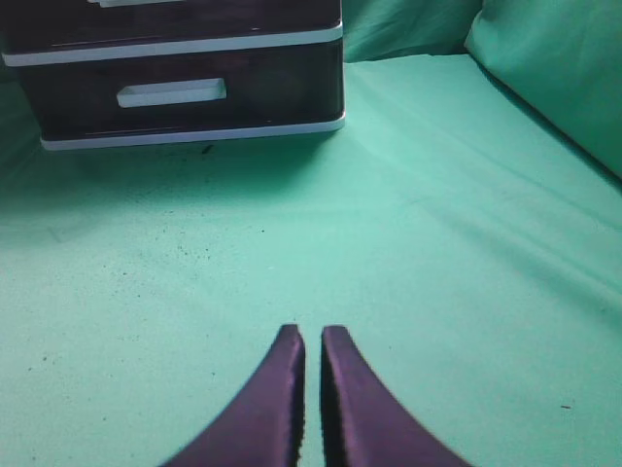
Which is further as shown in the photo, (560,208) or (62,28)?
(62,28)

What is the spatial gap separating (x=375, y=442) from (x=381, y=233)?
0.289 m

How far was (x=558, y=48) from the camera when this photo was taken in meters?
0.448

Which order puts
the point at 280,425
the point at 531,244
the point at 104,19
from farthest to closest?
the point at 104,19
the point at 531,244
the point at 280,425

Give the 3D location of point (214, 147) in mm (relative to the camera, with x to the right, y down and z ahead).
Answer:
(-101, -70, 486)

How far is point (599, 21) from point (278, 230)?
1.015 feet

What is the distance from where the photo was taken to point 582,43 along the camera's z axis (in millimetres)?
412

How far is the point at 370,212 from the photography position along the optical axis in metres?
0.378

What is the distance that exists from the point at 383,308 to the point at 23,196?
0.355m

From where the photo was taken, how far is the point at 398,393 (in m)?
0.252

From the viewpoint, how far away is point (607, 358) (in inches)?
10.14

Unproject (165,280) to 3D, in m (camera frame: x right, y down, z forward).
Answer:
(-0.104, 0.046, 0.337)

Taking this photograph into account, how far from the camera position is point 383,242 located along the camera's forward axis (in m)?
0.347

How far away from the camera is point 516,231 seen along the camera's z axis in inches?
13.62

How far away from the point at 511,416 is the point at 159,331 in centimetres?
20.6

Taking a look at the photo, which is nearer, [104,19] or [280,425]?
[280,425]

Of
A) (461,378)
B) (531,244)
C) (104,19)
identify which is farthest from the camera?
(104,19)

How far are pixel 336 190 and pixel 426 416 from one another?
0.210m

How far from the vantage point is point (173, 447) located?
0.240 metres

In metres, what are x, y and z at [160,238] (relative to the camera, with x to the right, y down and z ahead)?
(-0.120, 0.018, 0.376)

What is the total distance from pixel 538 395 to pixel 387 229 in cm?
15.3

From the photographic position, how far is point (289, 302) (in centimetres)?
31.0
